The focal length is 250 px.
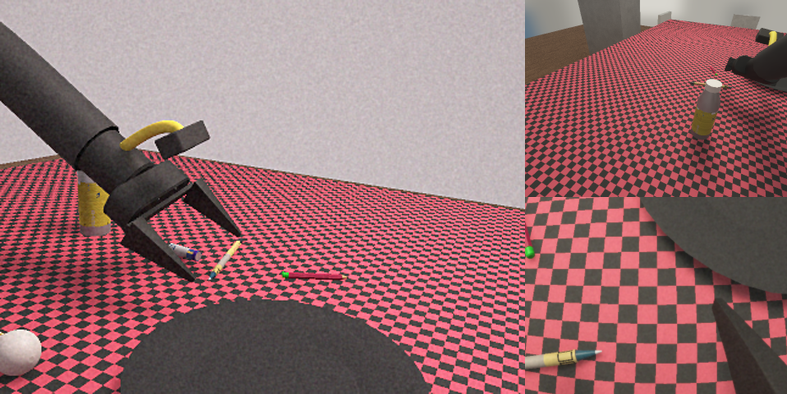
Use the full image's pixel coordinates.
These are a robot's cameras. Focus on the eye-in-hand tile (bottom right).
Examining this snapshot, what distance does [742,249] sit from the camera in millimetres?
172

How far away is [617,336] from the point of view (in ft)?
0.551

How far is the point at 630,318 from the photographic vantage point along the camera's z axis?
17.1 centimetres

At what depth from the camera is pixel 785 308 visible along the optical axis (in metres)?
0.172

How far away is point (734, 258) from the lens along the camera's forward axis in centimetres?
16.7

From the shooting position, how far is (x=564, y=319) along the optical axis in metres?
0.171

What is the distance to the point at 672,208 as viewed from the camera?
179 mm

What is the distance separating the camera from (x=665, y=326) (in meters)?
0.170
